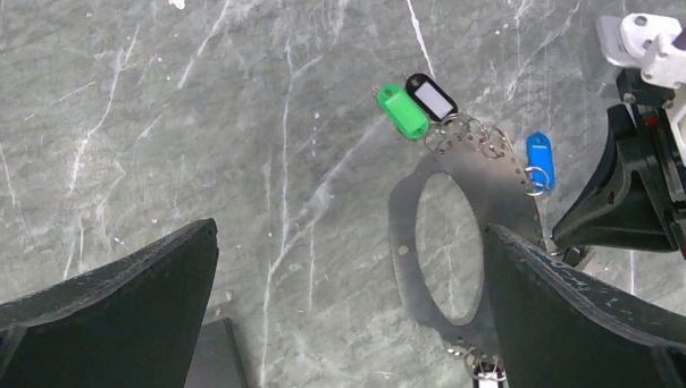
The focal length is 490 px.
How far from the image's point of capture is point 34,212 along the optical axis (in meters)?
0.33

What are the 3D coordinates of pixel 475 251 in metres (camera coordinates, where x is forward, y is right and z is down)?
(0.370, 0.101, 0.043)

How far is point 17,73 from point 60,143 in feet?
0.20

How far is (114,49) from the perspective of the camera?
35.9 centimetres

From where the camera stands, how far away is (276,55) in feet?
1.23

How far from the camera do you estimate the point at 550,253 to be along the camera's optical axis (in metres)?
0.38

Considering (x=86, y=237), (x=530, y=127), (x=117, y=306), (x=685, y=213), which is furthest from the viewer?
(x=530, y=127)

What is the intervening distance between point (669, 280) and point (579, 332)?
38.5cm

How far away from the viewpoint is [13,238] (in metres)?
0.33

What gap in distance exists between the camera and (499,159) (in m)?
0.39

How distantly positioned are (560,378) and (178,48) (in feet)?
1.15

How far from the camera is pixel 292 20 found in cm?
38.2

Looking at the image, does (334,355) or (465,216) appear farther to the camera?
(465,216)

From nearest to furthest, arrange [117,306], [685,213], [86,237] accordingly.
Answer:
1. [117,306]
2. [685,213]
3. [86,237]

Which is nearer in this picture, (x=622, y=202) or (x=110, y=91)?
(x=622, y=202)

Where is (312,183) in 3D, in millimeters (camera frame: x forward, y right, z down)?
(362, -21, -8)

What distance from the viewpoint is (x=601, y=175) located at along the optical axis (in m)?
0.31

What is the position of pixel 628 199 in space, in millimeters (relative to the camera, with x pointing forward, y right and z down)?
(285, 172, 3)

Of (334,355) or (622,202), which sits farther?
(334,355)

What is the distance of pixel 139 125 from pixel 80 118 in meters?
0.04

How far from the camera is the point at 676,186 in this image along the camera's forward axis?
24.7cm

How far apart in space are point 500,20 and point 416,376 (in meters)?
0.29

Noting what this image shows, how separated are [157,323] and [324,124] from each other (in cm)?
27.4
